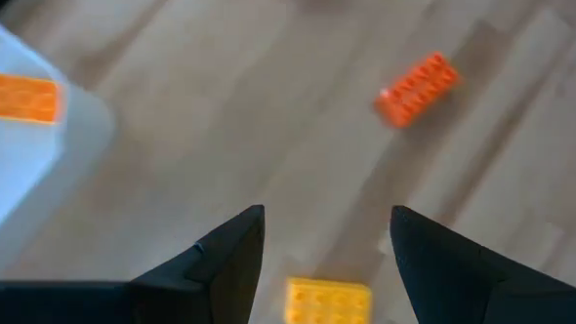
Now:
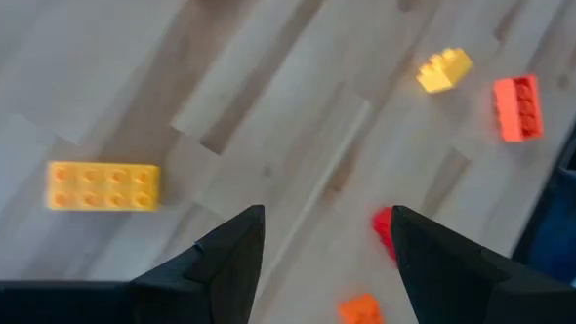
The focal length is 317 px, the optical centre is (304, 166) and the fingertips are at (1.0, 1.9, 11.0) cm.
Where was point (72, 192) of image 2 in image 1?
[306, 312]
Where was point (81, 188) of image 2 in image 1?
[313, 309]
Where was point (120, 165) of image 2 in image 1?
[341, 288]
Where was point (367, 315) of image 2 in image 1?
out of view
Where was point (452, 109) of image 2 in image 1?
out of view
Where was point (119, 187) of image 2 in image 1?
[342, 310]
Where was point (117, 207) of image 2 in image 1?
out of view
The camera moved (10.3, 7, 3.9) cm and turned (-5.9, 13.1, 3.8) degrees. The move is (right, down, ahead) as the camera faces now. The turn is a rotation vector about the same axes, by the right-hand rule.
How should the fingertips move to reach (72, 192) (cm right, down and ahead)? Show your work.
Match in image 1: (306, 312)
Lens distortion: small
Corrected for the turn = (306, 312) rotated by (5.9, -13.1, -3.8) degrees = (242, 279)
Disparity in x = 242 - 72 = 170 px
Pixels from centre = 242 - 304 = -62 px
Depth = (focal length * move right - pixels from centre * move ahead) / disparity = (317 * 10.3 - (-62) * 3.9) / 170 = (3265.1 - (-241.8)) / 170 = 3506.9 / 170 = 20.6 cm
Right of the camera = (x - centre x) * depth / focal length = (72 - 304) * 20.6 / 317 = -15.1 cm
Down from the camera = (y - centre y) * depth / focal length = (192 - 166) * 20.6 / 317 = 1.7 cm
Offset = (right, down, depth) - fingertips = (-15.1, 1.7, 20.6) - (1.0, 1.9, 11.0) = (-16.1, -0.2, 9.6) cm
Is that point where the fingertips would close? no
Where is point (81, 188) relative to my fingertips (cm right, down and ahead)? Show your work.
Match in image 1: (313, 309)
Lens distortion: small
Corrected for the turn = (313, 309) rotated by (5.9, -13.1, -3.8) degrees = (249, 275)
Disparity in x = 249 - 81 = 168 px
Pixels from centre = 249 - 304 = -55 px
Depth = (focal length * move right - pixels from centre * move ahead) / disparity = (317 * 10.3 - (-55) * 3.9) / 168 = (3265.1 - (-214.5)) / 168 = 3479.6 / 168 = 20.7 cm
Right of the camera = (x - centre x) * depth / focal length = (81 - 304) * 20.7 / 317 = -14.6 cm
Down from the camera = (y - centre y) * depth / focal length = (188 - 166) * 20.7 / 317 = 1.4 cm
Offset = (right, down, depth) - fingertips = (-14.6, 1.4, 20.7) - (1.0, 1.9, 11.0) = (-15.6, -0.5, 9.7) cm
Is that point where the fingertips would close? no
